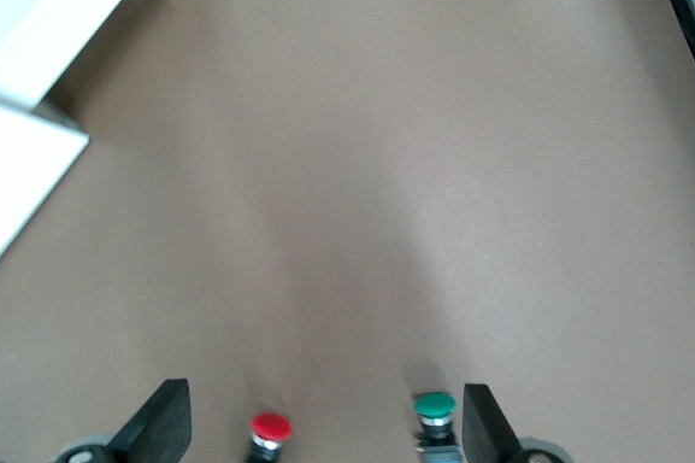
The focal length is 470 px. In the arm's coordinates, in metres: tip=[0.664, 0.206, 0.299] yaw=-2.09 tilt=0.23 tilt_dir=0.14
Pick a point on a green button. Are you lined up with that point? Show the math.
Green button: at (434, 406)
Spot straight below the gripper: (391, 304)
Error right in the image ~ 0.040 m
Error up in the image ~ -0.091 m
Image right, in the arm's axes = (cos(yaw), sin(yaw)) = (cos(-2.09), sin(-2.09)) = (-0.496, -0.868)
Image up, in the arm's axes = (-sin(yaw), cos(yaw)) = (0.868, -0.496)
Move = error right * image right + error up * image up = 0.040 * (-0.496, -0.868) + (-0.091) * (0.868, -0.496) = (-0.099, 0.010) m
Target = tip + move = (0.664, 0.206) + (-0.099, 0.010) = (0.565, 0.216) m
Length of the move = sqrt((-0.099)**2 + 0.010**2) = 0.100 m
Lined up (within 0.02 m)? 0.100 >= 0.02, so no
